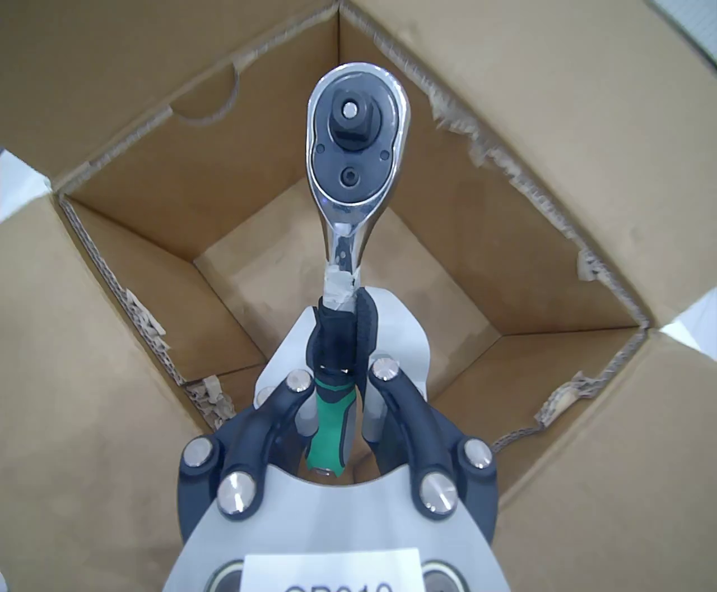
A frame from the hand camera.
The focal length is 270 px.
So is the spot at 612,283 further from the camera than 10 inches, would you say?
no
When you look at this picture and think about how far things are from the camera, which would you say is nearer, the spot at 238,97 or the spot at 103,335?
the spot at 103,335
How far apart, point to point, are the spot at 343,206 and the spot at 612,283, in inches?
6.7 inches
